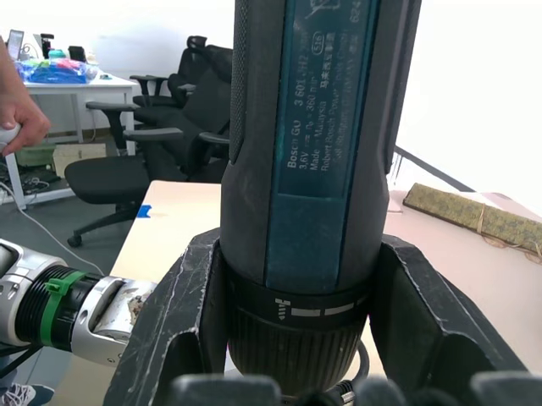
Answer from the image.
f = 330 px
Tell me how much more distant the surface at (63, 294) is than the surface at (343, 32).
6.6 inches

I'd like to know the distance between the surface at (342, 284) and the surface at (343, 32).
1.9 inches

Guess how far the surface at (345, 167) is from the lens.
2.4 inches

